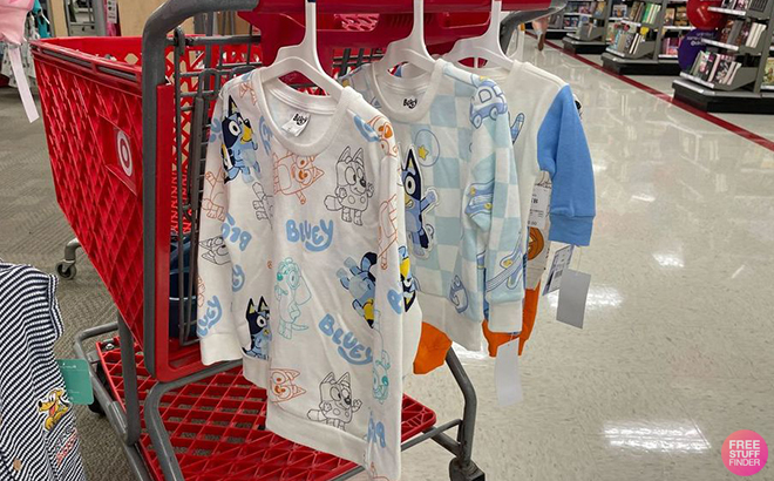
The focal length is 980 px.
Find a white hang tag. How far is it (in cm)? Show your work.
Position in the image: (22, 83)
Endpoints: (11, 46), (33, 121)
Size in the image = √((33 − 11)² + (121 − 46)²) = 78 px
Physical size ≈ 12.6 cm
Depth = focal length × physical size ÷ size in the image = 980 × 12.6 ÷ 78 = 158.3 cm
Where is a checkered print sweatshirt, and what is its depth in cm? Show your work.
Position in the image: (456, 194)
Endpoints: (428, 74), (480, 346)
Size in the image = √((480 − 428)² + (346 − 74)²) = 277 px
Physical size ≈ 37.6 cm
Depth = focal length × physical size ÷ size in the image = 980 × 37.6 ÷ 277 = 133.0 cm
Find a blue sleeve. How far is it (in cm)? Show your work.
Position in the image: (568, 171)
Endpoints: (559, 90), (575, 244)
Size in the image = √((575 − 559)² + (244 − 90)²) = 155 px
Physical size ≈ 21.3 cm
Depth = focal length × physical size ÷ size in the image = 980 × 21.3 ÷ 155 = 134.7 cm
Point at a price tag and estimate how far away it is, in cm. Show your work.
Position in the image: (508, 374)
Endpoints: (508, 343), (509, 405)
Size in the image = √((509 − 508)² + (405 − 343)²) = 62 px
Physical size ≈ 9.2 cm
Depth = focal length × physical size ÷ size in the image = 980 × 9.2 ÷ 62 = 145.4 cm
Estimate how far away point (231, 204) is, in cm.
127.4
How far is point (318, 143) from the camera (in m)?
1.187
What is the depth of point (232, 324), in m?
1.349
